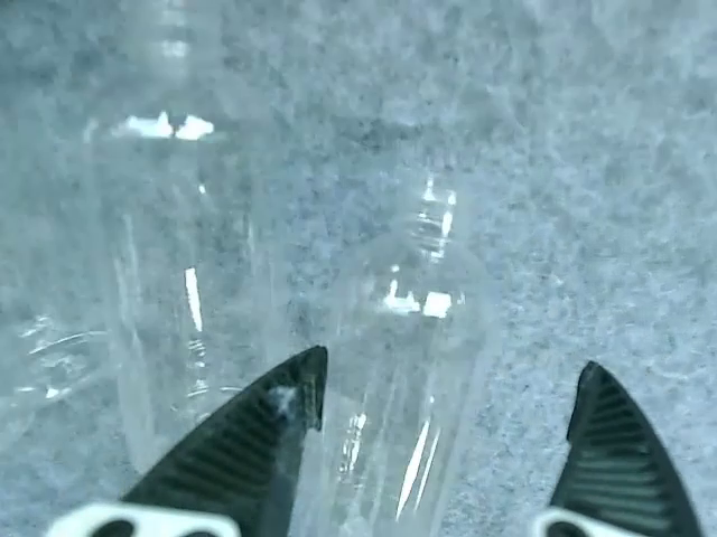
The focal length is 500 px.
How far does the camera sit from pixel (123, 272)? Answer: From the lens, pixel (123, 272) is about 14.5cm away.
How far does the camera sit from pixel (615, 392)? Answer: From the lens, pixel (615, 392) is about 10.4cm away.
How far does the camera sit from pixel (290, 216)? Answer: From the lens, pixel (290, 216) is about 13.7cm away.
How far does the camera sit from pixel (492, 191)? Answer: From the lens, pixel (492, 191) is about 13.3cm away.
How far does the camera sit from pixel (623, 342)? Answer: From the lens, pixel (623, 342) is about 14.9cm away.
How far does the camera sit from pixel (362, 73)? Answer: From the lens, pixel (362, 73) is about 12.4cm away.
